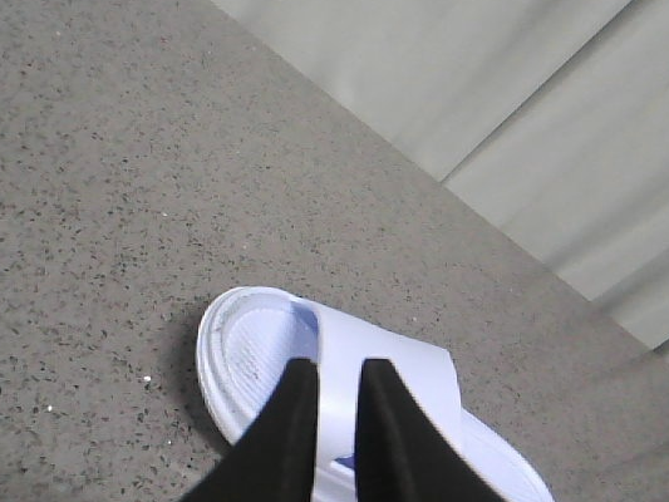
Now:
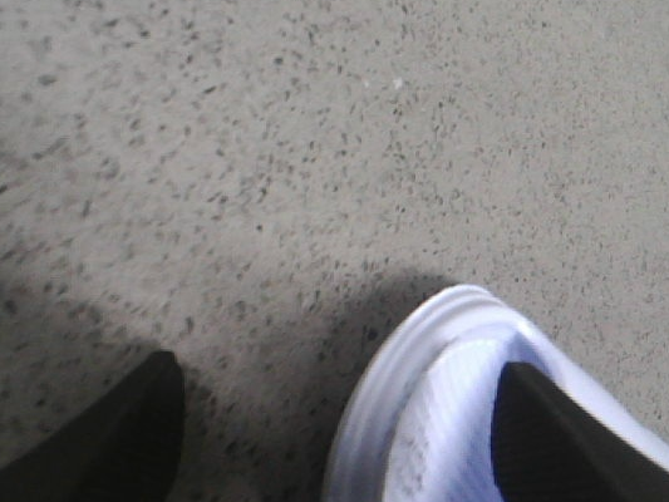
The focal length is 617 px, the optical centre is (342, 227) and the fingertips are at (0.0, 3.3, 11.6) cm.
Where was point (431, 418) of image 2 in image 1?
[251, 345]
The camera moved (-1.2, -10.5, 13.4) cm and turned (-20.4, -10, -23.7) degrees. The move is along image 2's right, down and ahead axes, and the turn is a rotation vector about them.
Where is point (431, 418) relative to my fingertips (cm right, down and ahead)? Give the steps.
Same point in image 1: (251, 345)
Lens distortion: small
Without the rotation = (251, 345) rotated by (20.4, 10, 23.7) degrees = (363, 104)
Shift in y = 104 − 418 = -314 px
Pixels from centre = 104 − 227 = -123 px
Depth = (focal length × move down − pixels from centre × move ahead) / shift = (617 × (-10.5) − (-123) × 13.4) / (-314) = (-6478.5 − (-1648.2)) / (-314) = -4830.3 / (-314) = 15.4 cm
Right of the camera = (x − centre x) × depth / focal length = (431 − 342) × 15.4 / 617 = 2.2 cm
Down from the camera = (y − centre y) × depth / focal length = (418 − 227) × 15.4 / 617 = 4.8 cm
From the fingertips = (right, down, depth) − fingertips = (2.2, 4.8, 15.4) − (0.0, 3.3, 11.6) = (2.2, 1.5, 3.8) cm
Between the fingers? no
